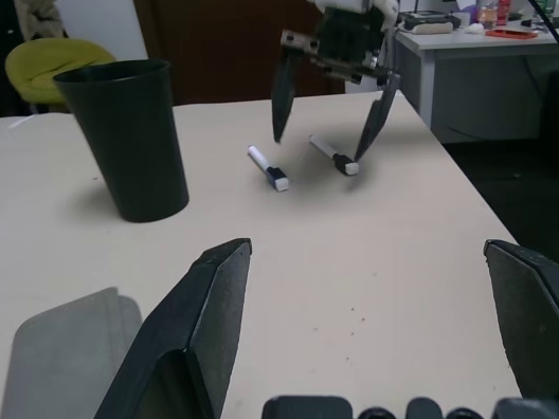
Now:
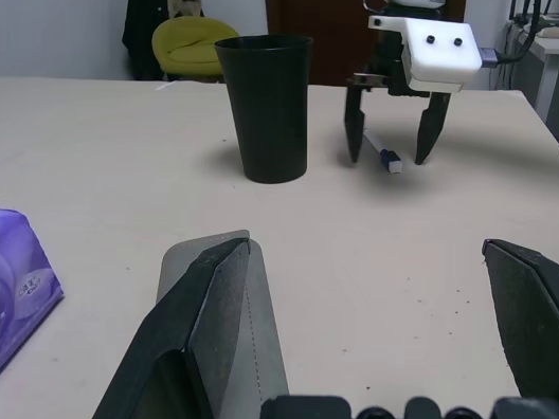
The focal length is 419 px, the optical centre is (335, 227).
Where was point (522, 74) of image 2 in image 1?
[404, 70]
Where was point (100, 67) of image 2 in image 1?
out of view
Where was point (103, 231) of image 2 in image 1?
out of view
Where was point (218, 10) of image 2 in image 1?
[86, 28]
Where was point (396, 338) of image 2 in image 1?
[292, 373]
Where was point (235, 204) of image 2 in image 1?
[110, 251]
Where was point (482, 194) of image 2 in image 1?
[369, 199]
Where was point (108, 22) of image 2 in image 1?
out of view
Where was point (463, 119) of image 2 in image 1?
[347, 123]
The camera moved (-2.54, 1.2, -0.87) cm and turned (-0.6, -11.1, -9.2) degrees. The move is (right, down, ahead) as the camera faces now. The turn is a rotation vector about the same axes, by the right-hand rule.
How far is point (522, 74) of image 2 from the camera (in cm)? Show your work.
In image 1: (404, 70)
Lens distortion: small
Without the rotation = (404, 70) rotated by (0.6, 11.1, 9.2) degrees = (518, 76)
Shift in x = 518 - 522 = -4 px, too small to triangulate
Depth ~ 194.7 cm
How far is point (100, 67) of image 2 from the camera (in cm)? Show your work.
In image 1: out of view, so can't triangulate
Depth ~ 210.0 cm
